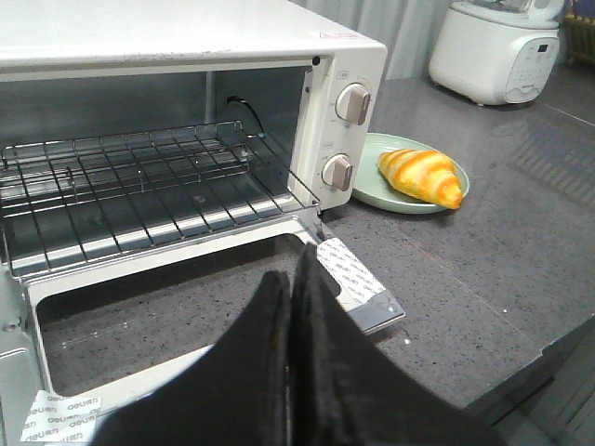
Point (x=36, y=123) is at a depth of 47.8 cm.
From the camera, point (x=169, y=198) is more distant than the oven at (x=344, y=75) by 7.4 cm.
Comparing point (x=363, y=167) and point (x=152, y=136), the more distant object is point (x=363, y=167).
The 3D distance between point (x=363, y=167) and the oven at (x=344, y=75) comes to 23.9 cm.
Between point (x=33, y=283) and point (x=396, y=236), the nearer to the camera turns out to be point (x=33, y=283).
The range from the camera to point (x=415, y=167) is 54.9 cm.
